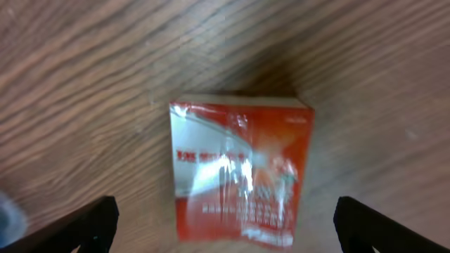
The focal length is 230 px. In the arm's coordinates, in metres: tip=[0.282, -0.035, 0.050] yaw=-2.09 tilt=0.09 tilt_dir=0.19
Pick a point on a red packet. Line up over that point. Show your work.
Red packet: pixel (241, 135)
Going straight down, the gripper lands at: (225, 172)
Offset right in the image ≈ 0.007 m
Offset up in the image ≈ 0.021 m
Image right, in the arm's axes = (cos(yaw), sin(yaw)) = (cos(-2.09), sin(-2.09)) = (-0.496, -0.868)
Image up, in the arm's axes = (-sin(yaw), cos(yaw)) = (0.868, -0.496)
Move = offset right × image right + offset up × image up = 0.007 × (-0.496, -0.868) + 0.021 × (0.868, -0.496) = (0.015, -0.016) m
Target = tip + move = (0.282, -0.035) + (0.015, -0.016) = (0.297, -0.051) m
Length of the move = √(0.015² + (-0.016)²) = 0.022 m
Lined up already (within 0.02 m)? 0.022 ≥ 0.02, so no
